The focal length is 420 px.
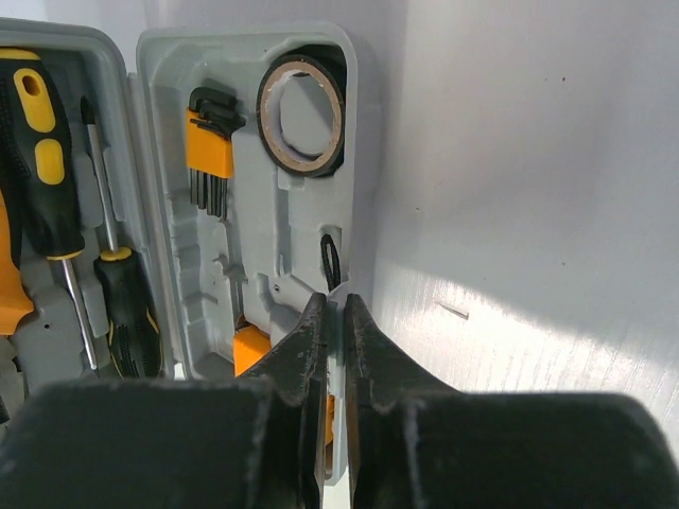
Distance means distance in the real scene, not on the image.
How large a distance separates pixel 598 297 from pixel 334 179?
0.325 ft

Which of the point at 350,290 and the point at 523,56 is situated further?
the point at 350,290

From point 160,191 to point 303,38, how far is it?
0.367 ft

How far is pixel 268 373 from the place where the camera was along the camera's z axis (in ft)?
0.26

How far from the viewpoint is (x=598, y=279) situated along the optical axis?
12.1 centimetres

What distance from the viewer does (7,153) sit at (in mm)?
172

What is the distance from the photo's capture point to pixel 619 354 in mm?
124

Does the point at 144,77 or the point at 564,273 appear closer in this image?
the point at 564,273

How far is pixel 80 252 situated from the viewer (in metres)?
0.21

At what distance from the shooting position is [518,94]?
0.389 feet

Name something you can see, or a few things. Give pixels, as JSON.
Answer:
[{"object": "tape ring", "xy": [301, 115]}]

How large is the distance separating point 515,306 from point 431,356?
43 mm

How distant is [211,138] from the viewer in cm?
18.8

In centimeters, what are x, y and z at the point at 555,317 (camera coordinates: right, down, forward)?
(6.8, 2.0, 13.2)

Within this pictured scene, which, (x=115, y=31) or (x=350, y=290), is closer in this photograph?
(x=350, y=290)

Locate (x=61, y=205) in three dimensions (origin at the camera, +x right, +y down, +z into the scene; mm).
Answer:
(-131, -23, 191)

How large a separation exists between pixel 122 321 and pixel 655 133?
9.78 inches

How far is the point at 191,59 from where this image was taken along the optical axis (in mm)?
189
